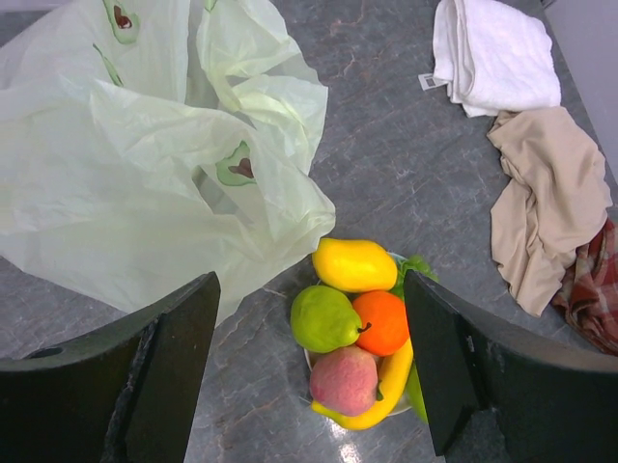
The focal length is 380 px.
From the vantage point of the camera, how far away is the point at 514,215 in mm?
610

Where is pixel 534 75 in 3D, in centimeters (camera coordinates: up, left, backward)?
(27.1, -37.9, -64.5)

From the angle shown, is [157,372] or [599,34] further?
[599,34]

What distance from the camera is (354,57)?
0.58 m

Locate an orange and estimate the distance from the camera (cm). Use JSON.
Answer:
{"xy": [383, 321], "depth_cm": 42.6}

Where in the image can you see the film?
[126, 164]

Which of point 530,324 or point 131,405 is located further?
point 530,324

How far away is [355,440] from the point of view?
1.525 feet

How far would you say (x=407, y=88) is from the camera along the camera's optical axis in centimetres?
60.0

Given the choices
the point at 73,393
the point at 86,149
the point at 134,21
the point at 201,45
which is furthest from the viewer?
the point at 201,45

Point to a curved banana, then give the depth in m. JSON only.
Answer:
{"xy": [386, 391], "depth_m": 0.436}

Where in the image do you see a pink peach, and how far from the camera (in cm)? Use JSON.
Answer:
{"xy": [345, 379], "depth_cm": 40.2}

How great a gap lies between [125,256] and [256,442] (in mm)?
294

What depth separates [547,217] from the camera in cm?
61.0

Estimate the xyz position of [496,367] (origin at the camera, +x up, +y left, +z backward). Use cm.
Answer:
(-2.7, -3.6, -7.5)

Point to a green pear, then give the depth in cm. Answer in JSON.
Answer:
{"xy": [323, 317], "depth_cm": 40.6}

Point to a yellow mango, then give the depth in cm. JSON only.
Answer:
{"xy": [354, 264], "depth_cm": 43.5}

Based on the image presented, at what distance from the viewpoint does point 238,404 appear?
1.405 ft

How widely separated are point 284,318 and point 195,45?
31.0cm

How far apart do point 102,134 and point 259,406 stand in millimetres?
356

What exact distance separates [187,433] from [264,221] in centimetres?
11.7

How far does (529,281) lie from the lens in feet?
1.95

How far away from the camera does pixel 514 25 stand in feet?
2.12
